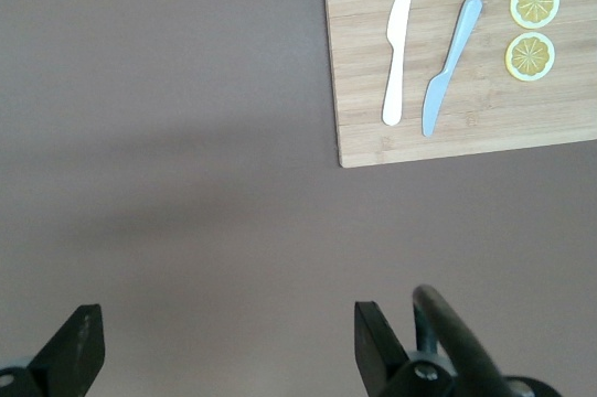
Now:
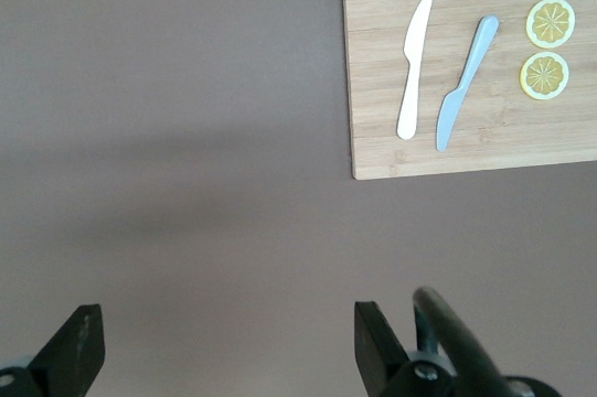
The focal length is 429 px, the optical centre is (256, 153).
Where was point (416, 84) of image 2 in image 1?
[400, 69]
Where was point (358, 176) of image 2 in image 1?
[344, 164]
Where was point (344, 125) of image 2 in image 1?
[329, 113]
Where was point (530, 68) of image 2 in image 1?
[515, 50]
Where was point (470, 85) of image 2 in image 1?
[455, 68]
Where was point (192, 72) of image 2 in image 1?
[174, 64]
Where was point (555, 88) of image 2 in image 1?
[541, 69]
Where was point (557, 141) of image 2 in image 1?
[545, 123]
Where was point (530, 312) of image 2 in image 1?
[521, 295]
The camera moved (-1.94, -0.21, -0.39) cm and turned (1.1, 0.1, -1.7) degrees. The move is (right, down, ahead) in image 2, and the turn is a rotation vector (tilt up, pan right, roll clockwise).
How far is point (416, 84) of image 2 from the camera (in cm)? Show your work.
In image 1: (400, 69)
Lens distortion: small
Corrected for the turn = (400, 69) rotated by (-1.1, -0.1, 1.7) degrees = (401, 82)
Disparity in x = 401 − 416 = -15 px
Pixels from centre = 401 − 256 = 145 px
Depth = (focal length × move right − pixels from centre × move ahead) ÷ disparity = (429 × (-1.94) − 145 × (-0.39)) ÷ (-15) = (-832.26 − (-56.55)) ÷ (-15) = -775.71 ÷ (-15) = 51.7 cm
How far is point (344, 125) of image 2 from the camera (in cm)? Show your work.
In image 1: (329, 113)
Lens distortion: small
Corrected for the turn = (329, 113) rotated by (-1.1, -0.1, 1.7) degrees = (329, 123)
Disparity in x = 329 − 344 = -15 px
Pixels from centre = 329 − 256 = 73 px
Depth = (focal length × move right − pixels from centre × move ahead) ÷ disparity = (429 × (-1.94) − 73 × (-0.39)) ÷ (-15) = (-832.26 − (-28.47)) ÷ (-15) = -803.79 ÷ (-15) = 53.6 cm
